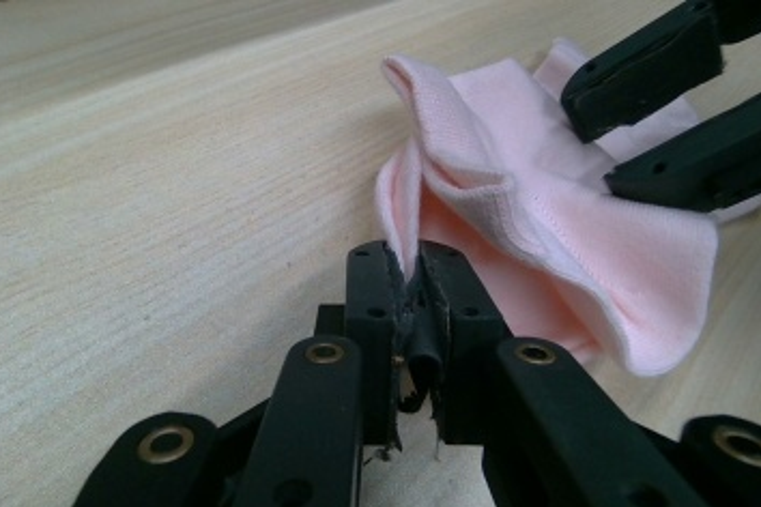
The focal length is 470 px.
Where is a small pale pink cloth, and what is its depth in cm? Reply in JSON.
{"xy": [482, 200], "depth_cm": 10.0}
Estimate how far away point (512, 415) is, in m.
0.06
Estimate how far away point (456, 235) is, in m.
0.12
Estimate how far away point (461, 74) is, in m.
0.17
